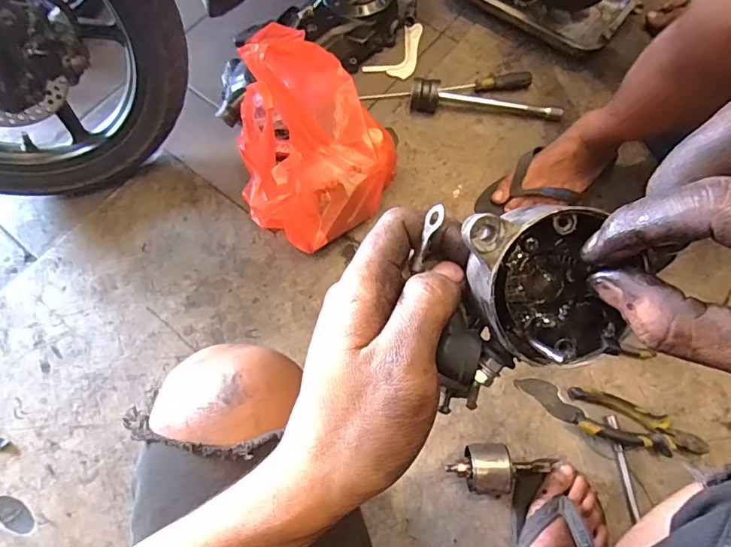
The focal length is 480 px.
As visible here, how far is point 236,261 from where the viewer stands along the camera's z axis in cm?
78.5

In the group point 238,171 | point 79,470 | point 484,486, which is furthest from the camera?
point 238,171

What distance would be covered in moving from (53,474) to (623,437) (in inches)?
31.12

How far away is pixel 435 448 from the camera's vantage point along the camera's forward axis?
2.208 ft

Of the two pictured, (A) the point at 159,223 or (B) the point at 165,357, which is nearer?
(B) the point at 165,357

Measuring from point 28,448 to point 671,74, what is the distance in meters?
0.911

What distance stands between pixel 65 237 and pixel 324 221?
0.443 meters

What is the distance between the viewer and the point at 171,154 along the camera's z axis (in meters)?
0.857

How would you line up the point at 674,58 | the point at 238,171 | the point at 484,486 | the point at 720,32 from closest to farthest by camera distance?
the point at 720,32
the point at 674,58
the point at 484,486
the point at 238,171

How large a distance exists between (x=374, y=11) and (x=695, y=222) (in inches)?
37.52

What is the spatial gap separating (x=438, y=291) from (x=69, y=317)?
74.3cm

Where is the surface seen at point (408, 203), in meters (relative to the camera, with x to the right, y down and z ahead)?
(0.073, -0.118, 0.809)

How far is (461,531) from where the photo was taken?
0.638 metres

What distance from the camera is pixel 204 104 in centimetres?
90.1

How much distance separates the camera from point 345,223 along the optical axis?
0.741m

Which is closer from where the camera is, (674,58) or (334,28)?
(674,58)

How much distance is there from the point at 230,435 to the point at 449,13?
0.973 m

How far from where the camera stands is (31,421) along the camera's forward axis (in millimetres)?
695

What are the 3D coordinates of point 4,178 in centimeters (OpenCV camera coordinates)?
(-55.4, -14.6, 74.2)

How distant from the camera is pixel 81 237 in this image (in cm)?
80.0

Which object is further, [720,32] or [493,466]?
[493,466]

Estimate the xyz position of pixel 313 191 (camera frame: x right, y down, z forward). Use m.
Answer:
(-0.077, -0.121, 0.718)

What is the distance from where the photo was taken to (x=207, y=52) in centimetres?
93.8
